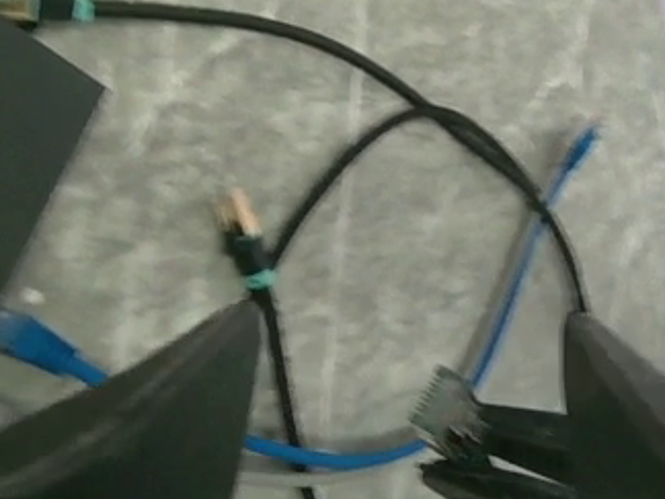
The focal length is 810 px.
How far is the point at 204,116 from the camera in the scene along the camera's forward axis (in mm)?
348

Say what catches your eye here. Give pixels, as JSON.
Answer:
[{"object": "blue cable", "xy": [507, 306]}]

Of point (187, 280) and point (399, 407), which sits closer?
point (187, 280)

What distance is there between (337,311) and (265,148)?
0.084m

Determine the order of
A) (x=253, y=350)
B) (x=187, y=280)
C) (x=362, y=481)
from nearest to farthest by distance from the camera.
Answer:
(x=253, y=350) < (x=187, y=280) < (x=362, y=481)

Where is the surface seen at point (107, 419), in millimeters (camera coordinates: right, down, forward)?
(-25, 19, 95)

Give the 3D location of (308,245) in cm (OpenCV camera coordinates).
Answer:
(-1.0, -0.2, 38.0)

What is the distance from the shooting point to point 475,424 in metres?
0.179

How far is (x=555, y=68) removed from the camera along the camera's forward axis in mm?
547

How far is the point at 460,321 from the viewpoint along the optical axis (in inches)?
17.74

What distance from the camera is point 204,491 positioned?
0.385 ft

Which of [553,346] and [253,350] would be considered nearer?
[253,350]

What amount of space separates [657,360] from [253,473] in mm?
396

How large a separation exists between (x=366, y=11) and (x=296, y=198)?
0.115 m

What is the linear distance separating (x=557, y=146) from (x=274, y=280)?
0.263m

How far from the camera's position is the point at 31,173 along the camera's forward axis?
0.893ft

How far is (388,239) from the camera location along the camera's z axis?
417 mm

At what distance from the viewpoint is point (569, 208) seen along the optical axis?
1.782 feet
